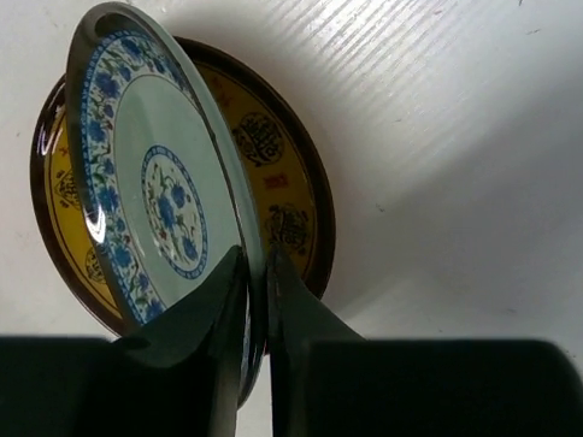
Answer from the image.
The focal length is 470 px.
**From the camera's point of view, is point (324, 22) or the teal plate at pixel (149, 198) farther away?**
That would be the teal plate at pixel (149, 198).

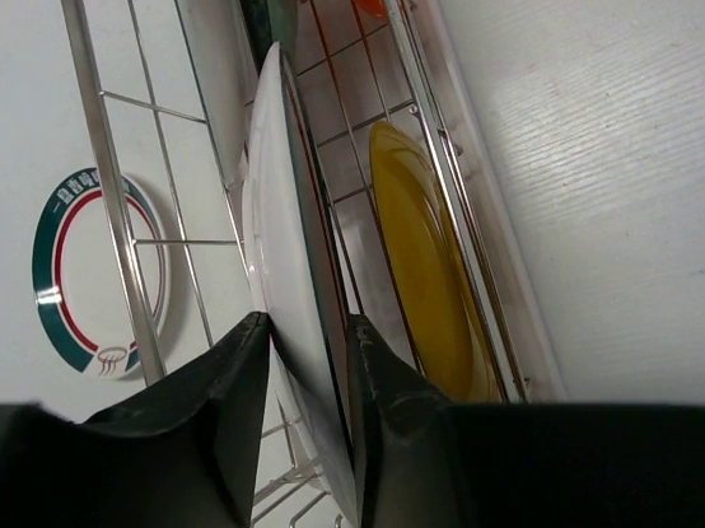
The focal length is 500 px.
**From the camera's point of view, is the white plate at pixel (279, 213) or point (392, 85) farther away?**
That would be point (392, 85).

